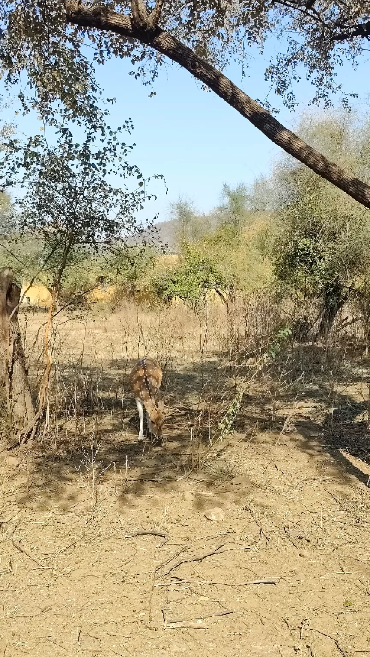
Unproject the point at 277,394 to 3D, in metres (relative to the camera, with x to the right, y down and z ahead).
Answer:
(1.48, 1.05, 7.76)

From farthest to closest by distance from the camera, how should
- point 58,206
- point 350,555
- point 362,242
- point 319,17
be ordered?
point 362,242 → point 319,17 → point 58,206 → point 350,555

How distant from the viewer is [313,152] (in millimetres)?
4867

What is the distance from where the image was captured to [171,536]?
12.1 feet

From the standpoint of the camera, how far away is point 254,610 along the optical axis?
2.86 m

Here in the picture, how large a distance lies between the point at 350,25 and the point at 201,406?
5485 mm

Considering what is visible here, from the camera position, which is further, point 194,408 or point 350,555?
point 194,408

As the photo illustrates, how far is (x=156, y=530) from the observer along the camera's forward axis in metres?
3.72

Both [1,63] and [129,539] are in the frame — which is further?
[1,63]

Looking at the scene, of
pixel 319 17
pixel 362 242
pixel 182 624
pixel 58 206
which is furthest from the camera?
pixel 362 242

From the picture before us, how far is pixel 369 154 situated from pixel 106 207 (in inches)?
365

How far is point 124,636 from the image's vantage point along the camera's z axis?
104 inches

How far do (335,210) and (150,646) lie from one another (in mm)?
10967

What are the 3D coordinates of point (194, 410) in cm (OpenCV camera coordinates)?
(13, 114, 671)

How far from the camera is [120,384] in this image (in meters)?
8.18

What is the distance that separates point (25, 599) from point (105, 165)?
4421 mm

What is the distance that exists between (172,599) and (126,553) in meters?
0.60

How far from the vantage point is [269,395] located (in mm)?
7719

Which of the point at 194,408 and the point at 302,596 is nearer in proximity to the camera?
the point at 302,596

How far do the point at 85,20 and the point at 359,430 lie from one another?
5.62m

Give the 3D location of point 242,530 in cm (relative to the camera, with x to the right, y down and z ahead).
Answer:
(45, 157, 376)

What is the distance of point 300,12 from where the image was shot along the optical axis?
22.9ft

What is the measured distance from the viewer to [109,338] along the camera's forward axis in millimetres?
13359
